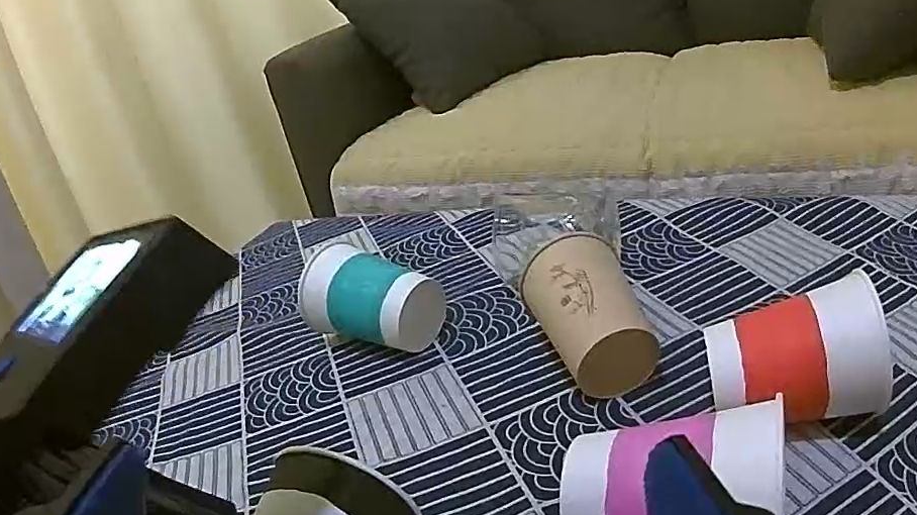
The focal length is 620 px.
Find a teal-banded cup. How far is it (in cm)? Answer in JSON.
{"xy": [355, 294], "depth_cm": 43.8}
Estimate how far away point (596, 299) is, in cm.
33.3
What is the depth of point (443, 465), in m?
0.337
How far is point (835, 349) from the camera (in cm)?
22.9
